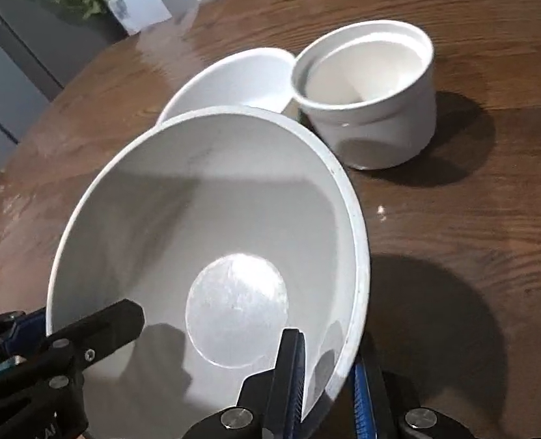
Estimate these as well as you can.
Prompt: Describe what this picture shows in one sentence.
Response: Black gripper fingers are at a large white bowl tilted up on a brown wooden surface, with two smaller white dishes behind it.

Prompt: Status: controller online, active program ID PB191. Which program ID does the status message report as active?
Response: The active program ID is PB191.

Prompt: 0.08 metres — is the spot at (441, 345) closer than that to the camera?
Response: no

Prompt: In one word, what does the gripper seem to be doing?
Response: Grasping

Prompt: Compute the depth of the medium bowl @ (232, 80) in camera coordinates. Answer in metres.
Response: 0.306 metres

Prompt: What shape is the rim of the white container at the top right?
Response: Round

